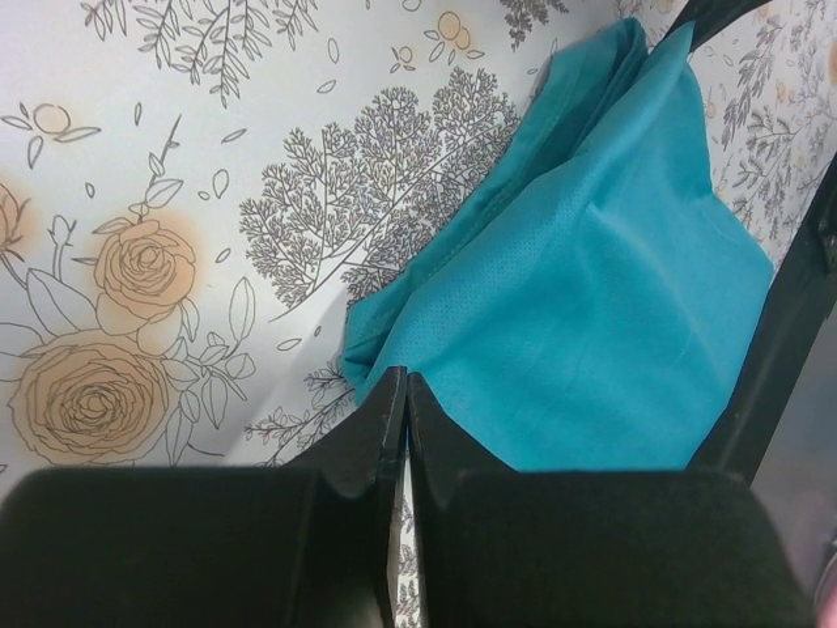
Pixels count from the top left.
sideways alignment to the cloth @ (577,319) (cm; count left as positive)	-7
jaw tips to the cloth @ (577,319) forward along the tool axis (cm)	5
